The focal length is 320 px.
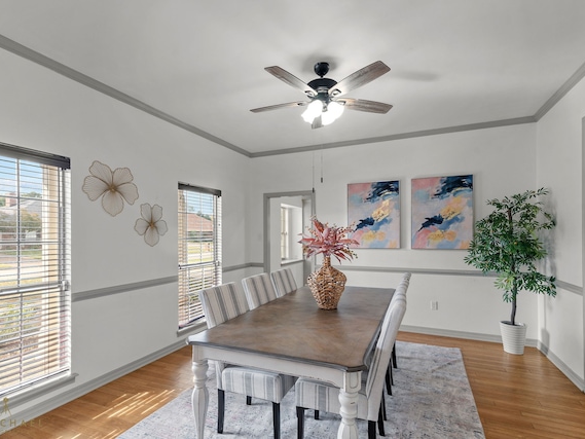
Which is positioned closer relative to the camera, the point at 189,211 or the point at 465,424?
the point at 465,424

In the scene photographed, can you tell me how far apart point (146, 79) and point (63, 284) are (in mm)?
1865

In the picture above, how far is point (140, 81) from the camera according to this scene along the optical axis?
287cm

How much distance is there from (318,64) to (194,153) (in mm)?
2216

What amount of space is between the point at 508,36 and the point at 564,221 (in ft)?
6.35

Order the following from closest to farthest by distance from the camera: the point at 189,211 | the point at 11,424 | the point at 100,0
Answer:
the point at 100,0 → the point at 11,424 → the point at 189,211

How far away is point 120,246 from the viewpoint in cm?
310

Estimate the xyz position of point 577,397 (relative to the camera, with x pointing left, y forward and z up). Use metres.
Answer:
(-2.35, 2.64, -1.46)

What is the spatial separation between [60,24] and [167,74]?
80 cm

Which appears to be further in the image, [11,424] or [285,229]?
[285,229]

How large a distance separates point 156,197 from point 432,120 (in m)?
3.36

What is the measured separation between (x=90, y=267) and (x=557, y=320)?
4.53 m

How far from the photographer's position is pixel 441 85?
9.80 feet

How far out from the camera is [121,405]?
2.56 metres

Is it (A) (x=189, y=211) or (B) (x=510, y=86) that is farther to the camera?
(A) (x=189, y=211)

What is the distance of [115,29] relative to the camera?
2.12m

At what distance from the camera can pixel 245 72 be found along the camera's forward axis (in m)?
2.71

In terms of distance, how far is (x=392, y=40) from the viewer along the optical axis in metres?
2.26

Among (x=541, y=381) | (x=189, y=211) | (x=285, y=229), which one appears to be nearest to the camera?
(x=541, y=381)

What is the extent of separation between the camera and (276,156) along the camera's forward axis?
5215 mm

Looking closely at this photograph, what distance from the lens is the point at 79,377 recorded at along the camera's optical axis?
2.68m

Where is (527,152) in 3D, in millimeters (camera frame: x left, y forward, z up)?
(-2805, 3825, 797)

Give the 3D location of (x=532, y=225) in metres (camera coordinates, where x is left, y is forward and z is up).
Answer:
(-2.58, 3.46, -0.07)
